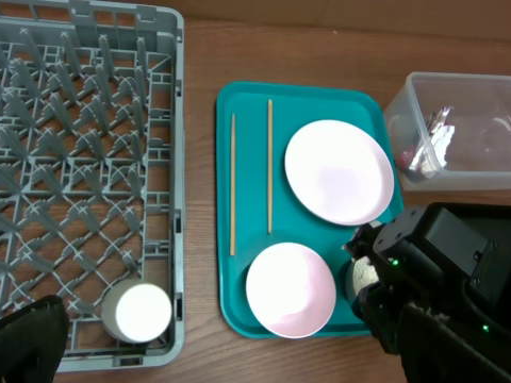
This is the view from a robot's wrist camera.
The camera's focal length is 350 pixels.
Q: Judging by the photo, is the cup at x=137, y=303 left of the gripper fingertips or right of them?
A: Left
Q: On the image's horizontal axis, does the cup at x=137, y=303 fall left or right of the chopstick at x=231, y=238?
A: Left
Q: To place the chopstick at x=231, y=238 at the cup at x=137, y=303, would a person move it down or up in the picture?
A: Down
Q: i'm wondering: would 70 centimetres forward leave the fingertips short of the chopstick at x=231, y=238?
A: No
